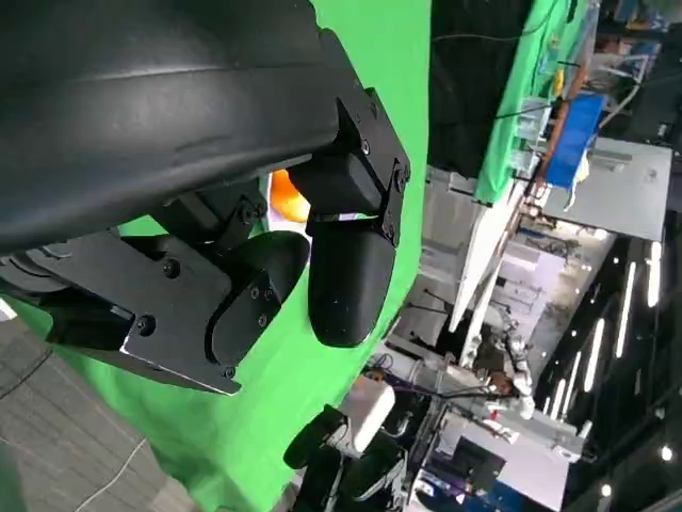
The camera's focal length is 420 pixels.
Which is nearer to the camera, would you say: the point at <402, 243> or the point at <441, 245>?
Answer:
The point at <402, 243>.
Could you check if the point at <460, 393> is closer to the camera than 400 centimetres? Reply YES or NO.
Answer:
YES.
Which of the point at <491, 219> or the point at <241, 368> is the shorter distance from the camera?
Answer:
The point at <241, 368>.
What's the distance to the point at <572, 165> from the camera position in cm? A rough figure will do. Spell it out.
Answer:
One hundred eight centimetres.
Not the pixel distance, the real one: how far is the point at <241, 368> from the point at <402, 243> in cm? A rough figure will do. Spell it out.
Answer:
Forty-five centimetres.
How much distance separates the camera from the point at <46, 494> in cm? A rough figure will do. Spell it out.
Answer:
One hundred twenty-three centimetres.
